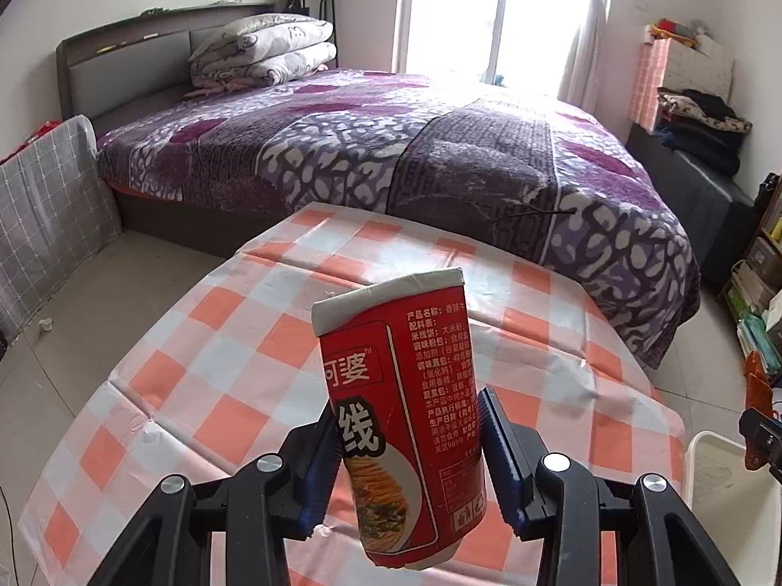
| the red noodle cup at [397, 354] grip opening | 4.2 centimetres |
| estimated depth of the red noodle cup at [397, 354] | 9.2 centimetres |
